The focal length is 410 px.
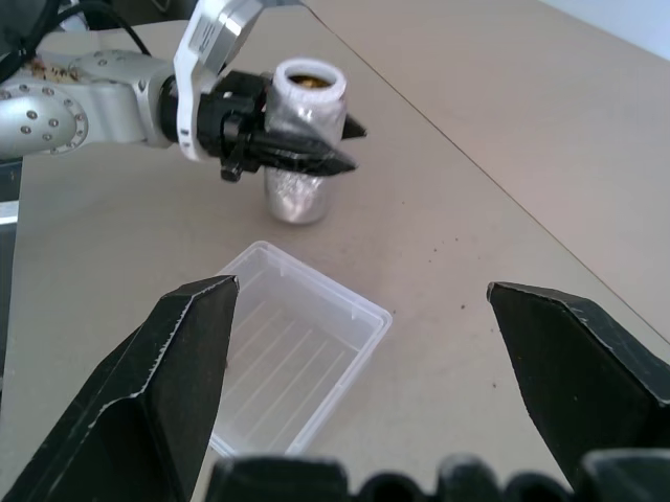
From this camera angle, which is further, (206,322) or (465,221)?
(465,221)

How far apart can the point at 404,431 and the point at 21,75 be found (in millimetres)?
321

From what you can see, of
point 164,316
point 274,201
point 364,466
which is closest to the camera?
point 164,316

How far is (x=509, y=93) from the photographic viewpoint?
0.505m

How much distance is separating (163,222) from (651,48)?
72.3 cm

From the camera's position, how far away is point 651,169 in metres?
0.410

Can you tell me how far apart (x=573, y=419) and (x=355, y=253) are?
0.254 metres

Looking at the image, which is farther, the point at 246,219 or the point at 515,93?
the point at 515,93

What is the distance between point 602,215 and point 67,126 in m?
0.427

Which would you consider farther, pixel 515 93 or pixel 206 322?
pixel 515 93

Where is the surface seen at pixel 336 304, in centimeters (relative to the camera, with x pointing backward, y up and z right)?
(-26.1, -3.4, 0.4)

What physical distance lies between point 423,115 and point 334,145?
0.215 meters

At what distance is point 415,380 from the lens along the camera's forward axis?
0.847ft

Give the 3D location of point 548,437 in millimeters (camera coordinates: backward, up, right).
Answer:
(-81, -37, 43)

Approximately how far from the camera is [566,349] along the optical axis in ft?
0.243

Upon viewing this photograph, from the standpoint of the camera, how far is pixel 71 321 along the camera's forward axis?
0.274 metres

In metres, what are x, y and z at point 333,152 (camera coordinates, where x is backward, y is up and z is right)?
(-0.277, 0.065, 0.002)

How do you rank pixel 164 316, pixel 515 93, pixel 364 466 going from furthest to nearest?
1. pixel 515 93
2. pixel 364 466
3. pixel 164 316

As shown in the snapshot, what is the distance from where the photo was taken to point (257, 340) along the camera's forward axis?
0.273 metres

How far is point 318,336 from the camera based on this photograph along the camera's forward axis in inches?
10.90

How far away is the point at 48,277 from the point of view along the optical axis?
0.296 metres

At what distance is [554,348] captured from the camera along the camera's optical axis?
78 millimetres

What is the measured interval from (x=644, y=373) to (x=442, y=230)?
291mm
